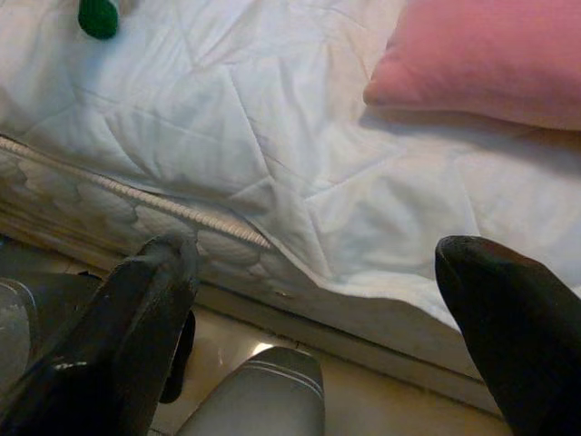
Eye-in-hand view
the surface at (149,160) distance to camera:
322mm
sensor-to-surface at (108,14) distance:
309mm
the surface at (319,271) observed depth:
301mm
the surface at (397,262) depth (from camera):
286mm
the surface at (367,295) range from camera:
290mm
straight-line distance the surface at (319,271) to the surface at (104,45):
271mm
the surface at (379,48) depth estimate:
304mm
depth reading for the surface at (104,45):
323mm
